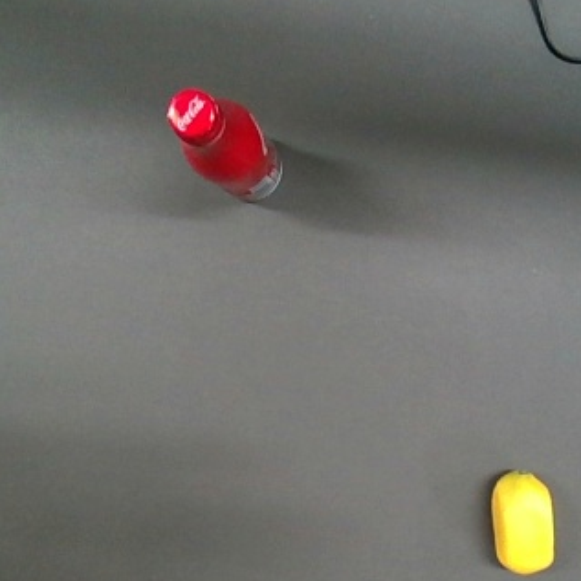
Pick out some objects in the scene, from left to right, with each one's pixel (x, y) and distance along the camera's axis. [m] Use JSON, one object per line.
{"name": "red bottle", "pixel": [222, 140], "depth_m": 0.407}
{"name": "yellow plastic object", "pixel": [523, 515], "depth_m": 0.551}

